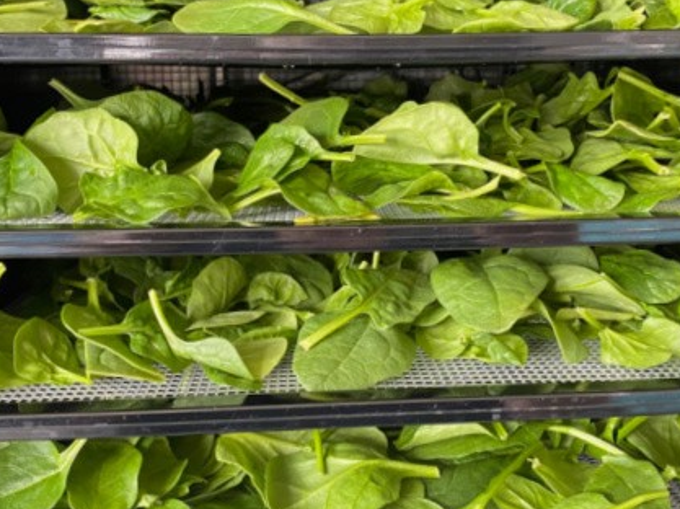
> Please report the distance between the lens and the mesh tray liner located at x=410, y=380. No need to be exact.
40 centimetres
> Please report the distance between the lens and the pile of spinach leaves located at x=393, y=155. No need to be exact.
39 centimetres
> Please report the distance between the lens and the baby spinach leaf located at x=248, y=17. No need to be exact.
38 centimetres
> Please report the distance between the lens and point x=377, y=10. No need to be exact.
38 centimetres
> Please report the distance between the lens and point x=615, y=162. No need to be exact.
40 centimetres
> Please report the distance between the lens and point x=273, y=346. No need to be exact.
41 centimetres
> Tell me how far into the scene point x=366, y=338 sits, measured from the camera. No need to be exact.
40 centimetres
